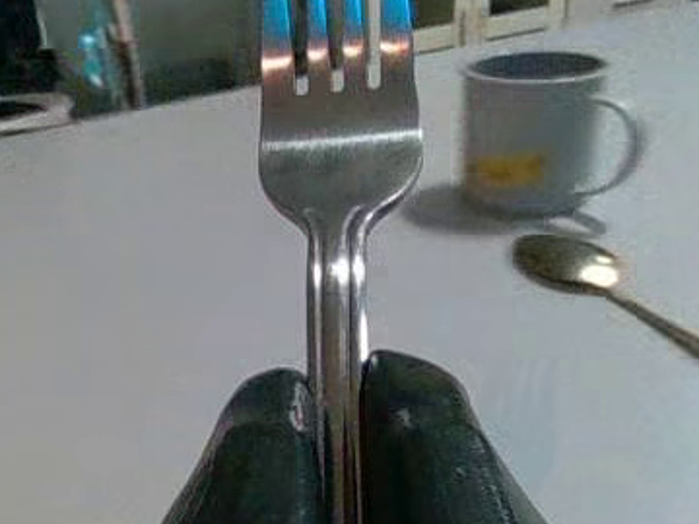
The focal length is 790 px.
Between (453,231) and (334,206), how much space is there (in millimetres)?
355

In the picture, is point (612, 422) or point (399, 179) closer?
point (399, 179)

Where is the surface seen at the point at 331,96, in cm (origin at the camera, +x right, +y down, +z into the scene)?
(-0.3, -2.7, 13.1)

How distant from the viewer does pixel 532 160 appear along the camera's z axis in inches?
18.25

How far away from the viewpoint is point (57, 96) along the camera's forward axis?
0.823m

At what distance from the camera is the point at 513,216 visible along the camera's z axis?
48.5 cm

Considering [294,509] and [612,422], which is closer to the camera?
[294,509]

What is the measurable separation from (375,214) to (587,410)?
0.216 m

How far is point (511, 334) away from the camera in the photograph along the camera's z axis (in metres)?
0.361

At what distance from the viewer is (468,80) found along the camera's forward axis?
1.488ft

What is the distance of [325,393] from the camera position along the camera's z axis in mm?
95

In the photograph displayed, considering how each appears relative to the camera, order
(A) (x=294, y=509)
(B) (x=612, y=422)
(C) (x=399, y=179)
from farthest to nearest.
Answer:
1. (B) (x=612, y=422)
2. (C) (x=399, y=179)
3. (A) (x=294, y=509)

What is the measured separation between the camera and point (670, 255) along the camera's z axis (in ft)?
1.418

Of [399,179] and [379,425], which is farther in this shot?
[399,179]

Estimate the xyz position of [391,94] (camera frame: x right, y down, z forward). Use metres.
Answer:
(0.006, -0.027, 0.131)

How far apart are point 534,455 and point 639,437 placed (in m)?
0.040

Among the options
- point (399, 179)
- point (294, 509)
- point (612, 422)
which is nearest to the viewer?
point (294, 509)

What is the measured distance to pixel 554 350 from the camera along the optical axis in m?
0.348

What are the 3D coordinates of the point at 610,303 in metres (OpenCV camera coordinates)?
(0.122, 0.021, 0.385)

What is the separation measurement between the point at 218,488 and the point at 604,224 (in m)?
0.436

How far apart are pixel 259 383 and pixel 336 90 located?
0.070 meters

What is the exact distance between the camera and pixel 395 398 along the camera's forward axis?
82 mm
